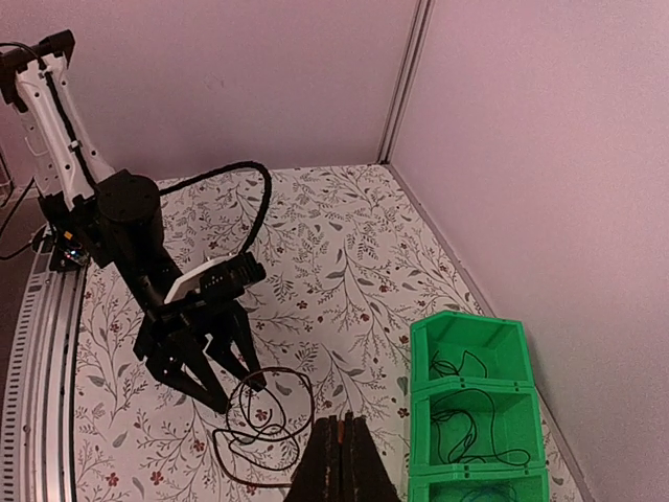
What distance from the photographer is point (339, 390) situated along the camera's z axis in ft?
1.59

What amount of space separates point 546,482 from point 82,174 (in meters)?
0.66

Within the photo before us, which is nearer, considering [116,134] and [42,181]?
[42,181]

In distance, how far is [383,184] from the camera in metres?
0.86

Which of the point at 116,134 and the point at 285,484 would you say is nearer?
the point at 285,484

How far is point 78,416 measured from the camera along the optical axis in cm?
37.0

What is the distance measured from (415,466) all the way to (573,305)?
1.106 ft

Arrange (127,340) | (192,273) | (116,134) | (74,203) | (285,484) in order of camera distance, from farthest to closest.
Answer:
1. (116,134)
2. (127,340)
3. (285,484)
4. (74,203)
5. (192,273)

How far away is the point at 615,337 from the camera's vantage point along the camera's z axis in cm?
39.2

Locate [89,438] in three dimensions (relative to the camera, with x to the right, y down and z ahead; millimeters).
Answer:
(-334, 257, 354)

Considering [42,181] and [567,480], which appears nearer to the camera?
[567,480]

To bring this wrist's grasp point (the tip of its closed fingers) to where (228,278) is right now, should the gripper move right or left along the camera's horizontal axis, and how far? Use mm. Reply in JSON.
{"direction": "left", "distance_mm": 81}

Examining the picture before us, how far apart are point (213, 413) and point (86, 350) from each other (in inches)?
9.07

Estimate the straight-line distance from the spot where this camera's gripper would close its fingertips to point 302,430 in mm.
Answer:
392

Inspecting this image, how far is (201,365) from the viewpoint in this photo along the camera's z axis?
0.877 ft

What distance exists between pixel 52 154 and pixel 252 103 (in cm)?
53.7

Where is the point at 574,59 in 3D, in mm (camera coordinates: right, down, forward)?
(351, -279, 392)

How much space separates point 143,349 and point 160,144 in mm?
637

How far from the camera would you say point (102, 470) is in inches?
13.06

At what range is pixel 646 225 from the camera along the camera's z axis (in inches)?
13.26

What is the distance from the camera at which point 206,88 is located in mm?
699

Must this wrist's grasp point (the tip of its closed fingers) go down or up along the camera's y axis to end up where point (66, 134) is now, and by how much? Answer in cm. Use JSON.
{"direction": "up", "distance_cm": 17.6}

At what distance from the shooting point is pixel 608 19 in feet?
1.04

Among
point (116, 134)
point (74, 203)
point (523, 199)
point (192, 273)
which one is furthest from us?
point (116, 134)

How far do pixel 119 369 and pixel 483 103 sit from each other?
76.7 centimetres

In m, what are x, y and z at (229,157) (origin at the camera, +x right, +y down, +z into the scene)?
(-0.267, -0.228, 0.846)

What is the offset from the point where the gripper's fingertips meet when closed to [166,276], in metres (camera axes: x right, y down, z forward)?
(-0.161, -0.026, 0.217)
